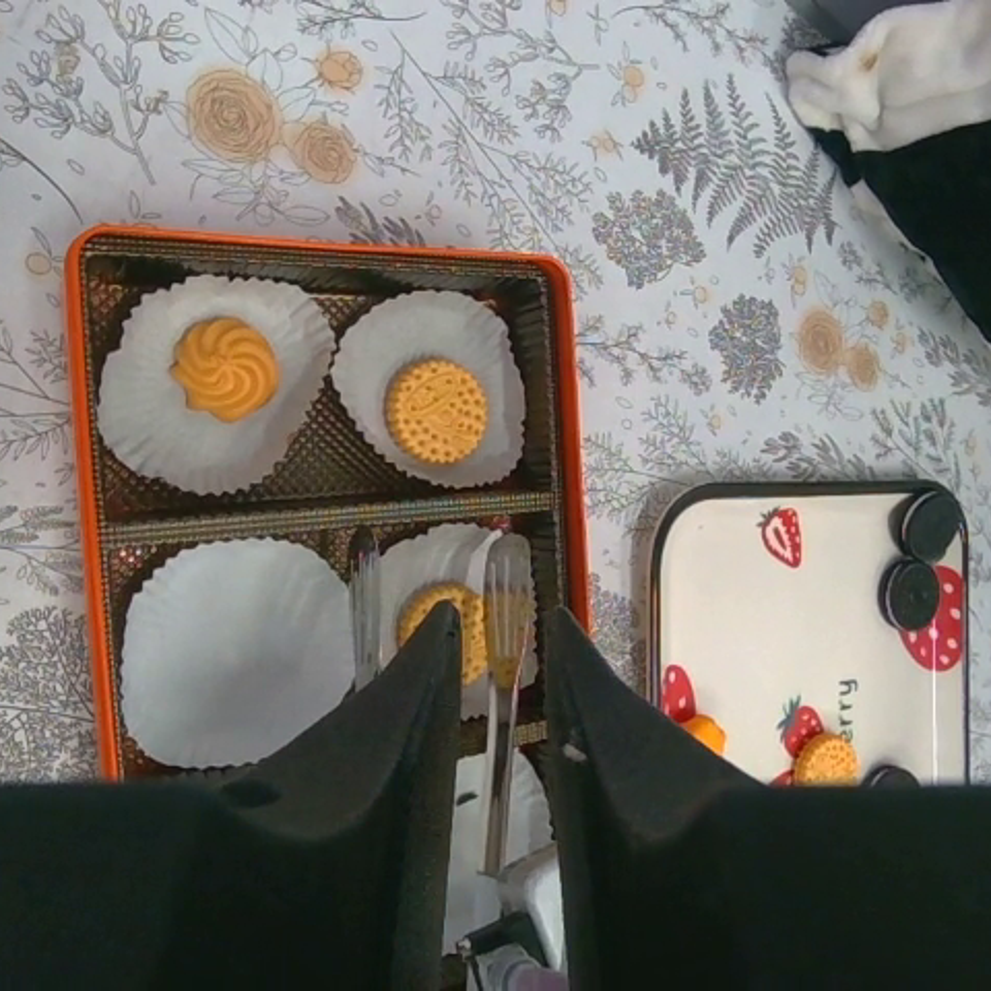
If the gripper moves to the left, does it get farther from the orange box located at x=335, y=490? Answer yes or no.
no

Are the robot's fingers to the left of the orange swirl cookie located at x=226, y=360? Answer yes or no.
no

